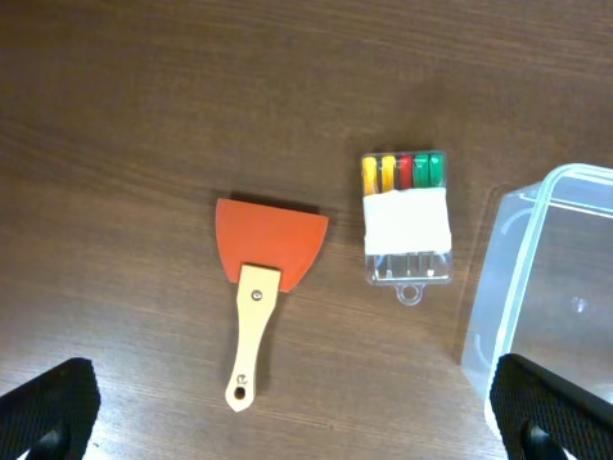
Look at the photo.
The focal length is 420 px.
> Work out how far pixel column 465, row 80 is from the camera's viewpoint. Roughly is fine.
36 cm or so.
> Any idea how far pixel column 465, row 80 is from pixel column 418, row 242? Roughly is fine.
Around 15 cm.
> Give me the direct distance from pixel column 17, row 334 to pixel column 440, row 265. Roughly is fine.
roughly 39 cm
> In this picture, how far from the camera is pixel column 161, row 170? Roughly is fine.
About 38 cm from the camera.
